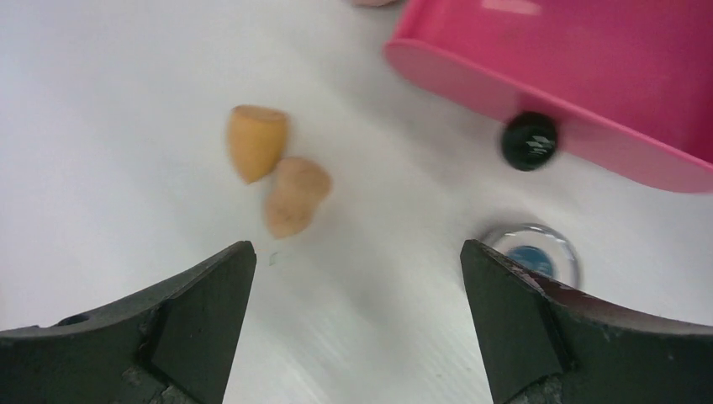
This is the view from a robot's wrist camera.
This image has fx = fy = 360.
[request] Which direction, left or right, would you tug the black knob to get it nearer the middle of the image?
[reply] left
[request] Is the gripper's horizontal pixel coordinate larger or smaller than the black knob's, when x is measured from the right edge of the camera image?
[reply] larger
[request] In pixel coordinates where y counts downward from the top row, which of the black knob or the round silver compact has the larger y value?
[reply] the round silver compact
